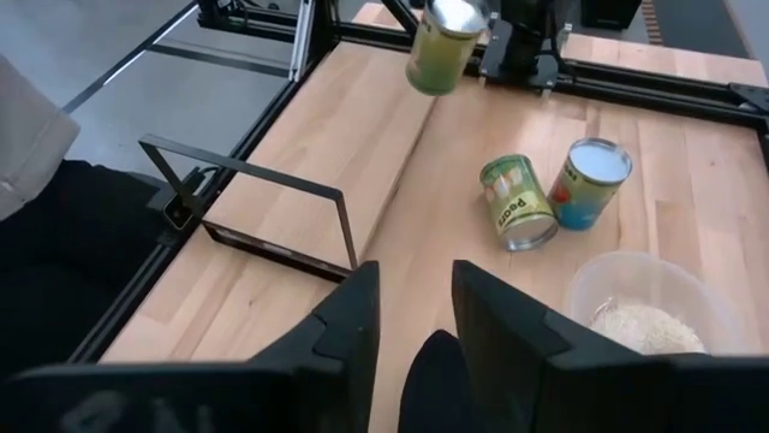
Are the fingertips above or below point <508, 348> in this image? Above
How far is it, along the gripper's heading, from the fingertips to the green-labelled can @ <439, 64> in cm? Approximately 35.2 cm
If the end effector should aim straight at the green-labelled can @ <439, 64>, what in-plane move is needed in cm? 5.0 cm right; 6.2 cm up
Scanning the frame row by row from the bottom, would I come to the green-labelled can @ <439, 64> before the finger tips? No
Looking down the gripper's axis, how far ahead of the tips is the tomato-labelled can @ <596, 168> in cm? Approximately 31.9 cm
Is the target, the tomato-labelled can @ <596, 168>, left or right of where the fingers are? Right
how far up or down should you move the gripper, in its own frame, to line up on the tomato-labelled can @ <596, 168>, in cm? 4.5 cm down
